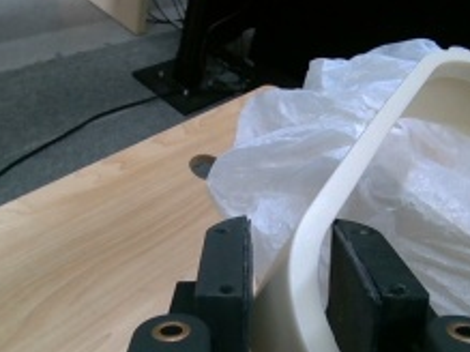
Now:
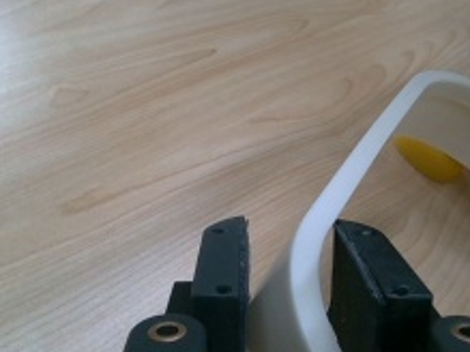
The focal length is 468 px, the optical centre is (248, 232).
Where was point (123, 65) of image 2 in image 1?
out of view
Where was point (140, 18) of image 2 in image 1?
[57, 320]
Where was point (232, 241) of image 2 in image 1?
on the gripper
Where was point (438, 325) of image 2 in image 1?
on the gripper
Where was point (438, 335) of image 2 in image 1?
on the gripper
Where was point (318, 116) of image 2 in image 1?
out of view
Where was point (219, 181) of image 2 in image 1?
out of view
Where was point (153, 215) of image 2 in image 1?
out of view
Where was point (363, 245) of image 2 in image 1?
on the gripper
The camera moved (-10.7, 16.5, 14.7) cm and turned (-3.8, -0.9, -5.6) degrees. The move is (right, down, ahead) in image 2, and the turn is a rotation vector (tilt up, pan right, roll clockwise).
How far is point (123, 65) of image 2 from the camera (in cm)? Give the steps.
Same point in image 1: out of view, so can't triangulate
Depth ≈ 25.2 cm
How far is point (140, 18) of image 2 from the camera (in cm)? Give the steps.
Same point in image 1: (57, 320)
Lens distortion: small
With the camera's turn undone = (57, 320) rotated by (3.8, 0.9, 5.6) degrees = (61, 269)
Shift in y = 269 − 18 = 251 px
Pixels from centre = 269 − 232 = 37 px
Depth = (focal length × move down − pixels from centre × move ahead) ÷ shift = (468 × 16.5 − 37 × 14.7) ÷ 251 = (7722 − 543.9) ÷ 251 = 7178.1 ÷ 251 = 28.6 cm
